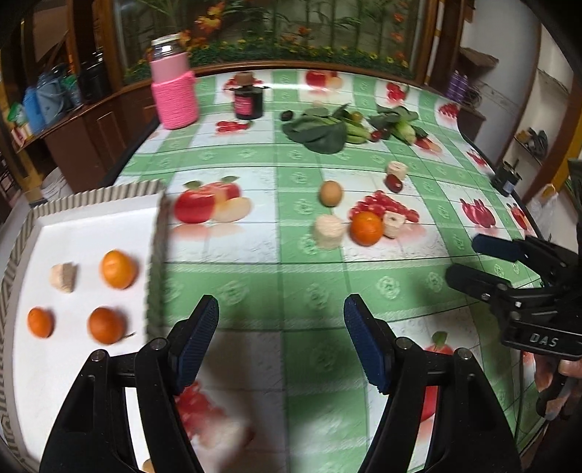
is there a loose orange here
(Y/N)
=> Y.
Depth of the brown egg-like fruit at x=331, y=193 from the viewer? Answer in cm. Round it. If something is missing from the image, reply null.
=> Approximately 23 cm.
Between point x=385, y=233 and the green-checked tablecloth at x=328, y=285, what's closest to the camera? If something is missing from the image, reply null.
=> It looks like the green-checked tablecloth at x=328, y=285 is nearer.
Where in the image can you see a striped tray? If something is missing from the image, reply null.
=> x=90, y=226
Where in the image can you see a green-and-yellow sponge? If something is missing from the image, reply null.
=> null
